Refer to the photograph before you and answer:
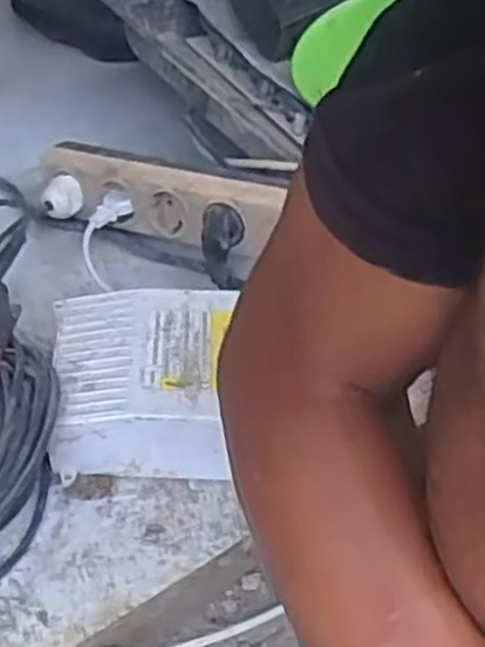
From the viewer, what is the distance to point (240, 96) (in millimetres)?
845

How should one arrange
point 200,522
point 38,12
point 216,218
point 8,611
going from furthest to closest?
point 38,12
point 216,218
point 200,522
point 8,611

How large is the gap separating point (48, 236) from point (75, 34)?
1.069 ft

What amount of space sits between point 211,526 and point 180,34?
52.9 cm

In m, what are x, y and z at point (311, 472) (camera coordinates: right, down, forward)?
(0.023, 0.051, 0.291)

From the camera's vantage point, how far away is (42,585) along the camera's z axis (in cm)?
53.0

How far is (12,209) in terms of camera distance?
761mm

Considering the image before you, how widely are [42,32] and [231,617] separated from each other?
75.2cm

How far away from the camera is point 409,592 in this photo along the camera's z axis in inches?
10.93

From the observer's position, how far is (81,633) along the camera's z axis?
51.1 cm

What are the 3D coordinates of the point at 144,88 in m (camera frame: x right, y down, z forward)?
(-0.113, -0.262, 0.999)

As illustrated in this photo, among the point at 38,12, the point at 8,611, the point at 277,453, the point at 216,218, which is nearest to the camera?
the point at 277,453

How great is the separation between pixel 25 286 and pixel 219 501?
0.264 meters

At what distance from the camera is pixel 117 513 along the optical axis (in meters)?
0.578

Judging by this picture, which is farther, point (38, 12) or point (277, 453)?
point (38, 12)

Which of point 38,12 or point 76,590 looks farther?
point 38,12

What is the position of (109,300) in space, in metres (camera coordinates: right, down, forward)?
(-0.099, -0.016, 0.631)

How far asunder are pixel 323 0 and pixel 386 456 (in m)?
0.675

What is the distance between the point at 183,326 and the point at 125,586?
0.613ft

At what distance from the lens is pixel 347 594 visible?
28.2 cm

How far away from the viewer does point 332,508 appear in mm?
287

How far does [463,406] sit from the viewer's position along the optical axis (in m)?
0.208
